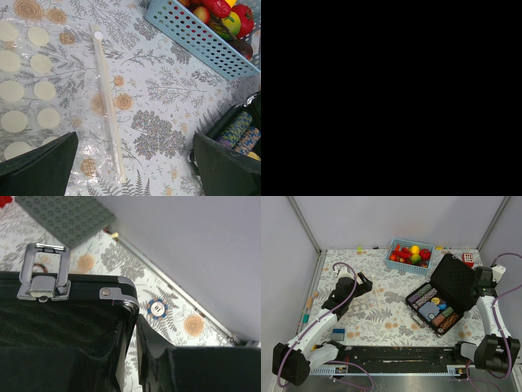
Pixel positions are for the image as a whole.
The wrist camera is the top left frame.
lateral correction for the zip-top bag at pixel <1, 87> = 17.9 centimeters left
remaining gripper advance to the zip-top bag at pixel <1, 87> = 11.1 centimeters
